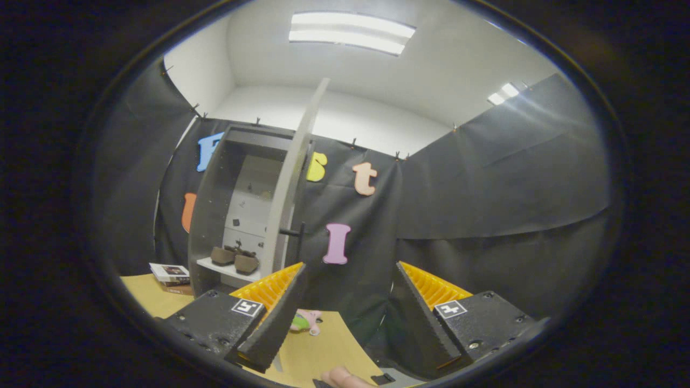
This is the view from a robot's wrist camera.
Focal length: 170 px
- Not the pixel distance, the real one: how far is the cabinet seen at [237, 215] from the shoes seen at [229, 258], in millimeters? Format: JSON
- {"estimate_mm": 267}
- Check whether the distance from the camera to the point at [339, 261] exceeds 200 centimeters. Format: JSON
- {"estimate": false}
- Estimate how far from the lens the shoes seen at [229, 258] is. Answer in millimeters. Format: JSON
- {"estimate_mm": 533}
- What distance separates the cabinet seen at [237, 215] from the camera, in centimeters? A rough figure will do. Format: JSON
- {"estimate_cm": 72}
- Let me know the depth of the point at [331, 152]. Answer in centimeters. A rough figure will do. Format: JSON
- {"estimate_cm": 120}
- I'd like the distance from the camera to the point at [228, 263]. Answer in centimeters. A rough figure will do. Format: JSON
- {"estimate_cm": 53}
